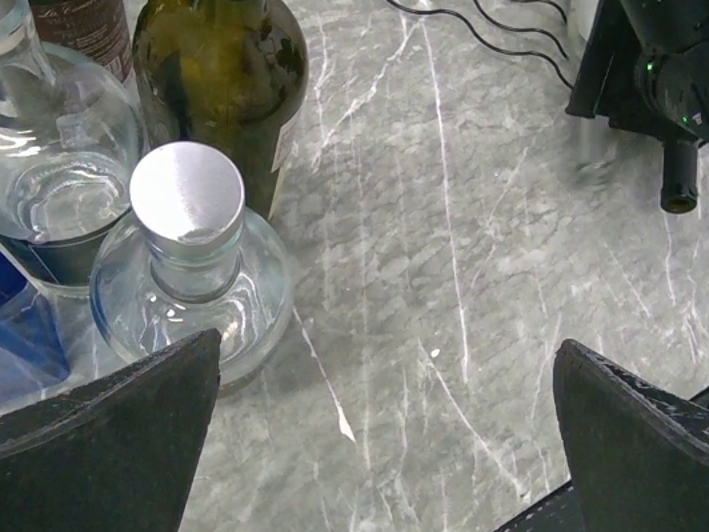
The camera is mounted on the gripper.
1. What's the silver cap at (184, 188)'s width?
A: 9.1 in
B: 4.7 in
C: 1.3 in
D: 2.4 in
C
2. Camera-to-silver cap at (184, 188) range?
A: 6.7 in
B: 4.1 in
A
